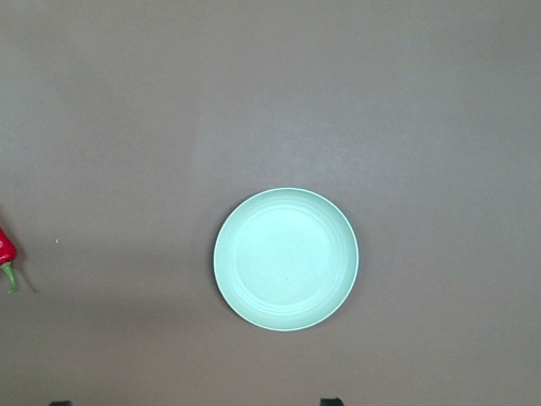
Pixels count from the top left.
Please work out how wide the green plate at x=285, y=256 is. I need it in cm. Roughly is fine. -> 22 cm
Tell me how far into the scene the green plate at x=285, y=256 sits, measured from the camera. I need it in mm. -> 661 mm
